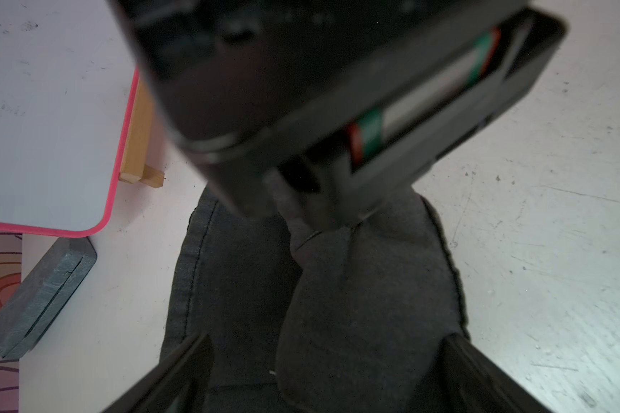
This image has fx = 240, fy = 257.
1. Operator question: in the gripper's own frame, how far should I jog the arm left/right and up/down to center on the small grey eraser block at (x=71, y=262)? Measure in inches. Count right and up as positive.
[-12.7, -4.1]
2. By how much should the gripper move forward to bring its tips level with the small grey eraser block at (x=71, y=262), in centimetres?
18.4
